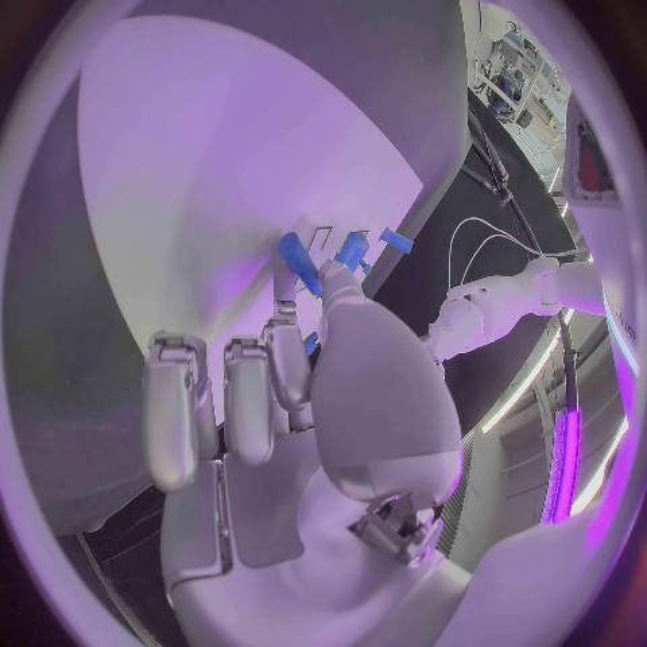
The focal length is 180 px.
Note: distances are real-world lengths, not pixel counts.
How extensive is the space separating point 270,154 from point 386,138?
0.338 feet

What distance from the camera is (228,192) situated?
0.07m

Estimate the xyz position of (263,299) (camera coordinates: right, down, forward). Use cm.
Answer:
(-4.3, -1.5, 14.2)

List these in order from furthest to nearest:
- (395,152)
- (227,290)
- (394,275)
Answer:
(394,275) > (395,152) > (227,290)

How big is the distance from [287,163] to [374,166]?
88 mm

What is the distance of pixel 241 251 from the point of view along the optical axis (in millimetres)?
94

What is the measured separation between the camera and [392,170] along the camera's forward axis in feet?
0.49

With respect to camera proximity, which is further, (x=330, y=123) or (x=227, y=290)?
(x=227, y=290)

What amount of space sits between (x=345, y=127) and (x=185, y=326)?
134mm

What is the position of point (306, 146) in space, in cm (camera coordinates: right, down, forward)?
(-0.5, -7.1, 7.5)

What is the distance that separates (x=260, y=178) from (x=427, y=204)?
485 millimetres

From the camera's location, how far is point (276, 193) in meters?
0.08

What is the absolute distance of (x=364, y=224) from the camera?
0.18 metres

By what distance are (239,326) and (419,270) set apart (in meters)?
0.71

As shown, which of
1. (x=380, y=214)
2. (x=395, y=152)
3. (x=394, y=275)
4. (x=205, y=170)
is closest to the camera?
(x=205, y=170)

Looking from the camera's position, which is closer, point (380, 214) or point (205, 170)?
point (205, 170)

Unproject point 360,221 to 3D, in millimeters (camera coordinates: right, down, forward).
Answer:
(45, -83, 173)

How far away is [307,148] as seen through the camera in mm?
77

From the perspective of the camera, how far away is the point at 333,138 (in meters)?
0.08

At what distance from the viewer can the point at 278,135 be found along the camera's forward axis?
0.06 m

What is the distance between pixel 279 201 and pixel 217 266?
1.71 inches

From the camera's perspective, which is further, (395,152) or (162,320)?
(395,152)

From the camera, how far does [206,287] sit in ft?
0.30
